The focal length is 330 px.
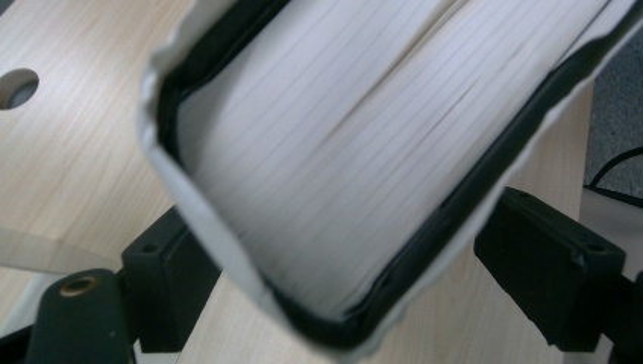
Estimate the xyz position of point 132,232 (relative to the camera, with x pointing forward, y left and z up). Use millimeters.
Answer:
(260, 150, -40)

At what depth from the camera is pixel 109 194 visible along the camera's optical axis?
10.77 inches

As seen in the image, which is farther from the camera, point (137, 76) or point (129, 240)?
point (137, 76)

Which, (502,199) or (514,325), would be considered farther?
(514,325)

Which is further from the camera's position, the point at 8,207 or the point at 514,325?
the point at 8,207

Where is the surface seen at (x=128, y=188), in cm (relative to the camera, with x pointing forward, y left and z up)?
(27.5, 16.3, -0.6)

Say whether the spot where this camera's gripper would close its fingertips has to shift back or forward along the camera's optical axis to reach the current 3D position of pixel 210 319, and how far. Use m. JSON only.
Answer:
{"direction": "forward", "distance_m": 0.119}

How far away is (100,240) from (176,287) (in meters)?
0.24

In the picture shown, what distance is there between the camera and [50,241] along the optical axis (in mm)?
260

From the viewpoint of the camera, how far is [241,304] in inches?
9.24

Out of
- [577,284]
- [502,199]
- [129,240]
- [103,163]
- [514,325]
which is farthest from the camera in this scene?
[103,163]

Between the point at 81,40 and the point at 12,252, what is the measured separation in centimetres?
22.4

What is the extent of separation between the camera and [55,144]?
0.970 ft

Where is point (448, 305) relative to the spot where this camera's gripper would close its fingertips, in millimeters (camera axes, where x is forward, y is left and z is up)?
(111, -77, -77)

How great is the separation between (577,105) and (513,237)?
0.894 feet

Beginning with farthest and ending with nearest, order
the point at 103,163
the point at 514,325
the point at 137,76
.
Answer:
1. the point at 137,76
2. the point at 103,163
3. the point at 514,325

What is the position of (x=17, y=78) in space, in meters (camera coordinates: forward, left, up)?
(0.329, 0.307, 0.105)

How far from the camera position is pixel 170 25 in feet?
1.10

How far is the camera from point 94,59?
1.078ft

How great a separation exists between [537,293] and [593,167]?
47.44 inches

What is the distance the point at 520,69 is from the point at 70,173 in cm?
33.7

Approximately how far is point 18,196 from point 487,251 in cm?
35.9

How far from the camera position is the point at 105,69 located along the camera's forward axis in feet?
1.06

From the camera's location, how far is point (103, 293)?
0.06 m

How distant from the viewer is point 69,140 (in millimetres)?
296

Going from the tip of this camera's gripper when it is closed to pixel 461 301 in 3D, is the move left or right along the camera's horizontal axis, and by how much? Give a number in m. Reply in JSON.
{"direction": "right", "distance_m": 0.087}

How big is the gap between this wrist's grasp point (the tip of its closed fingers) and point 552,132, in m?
0.24
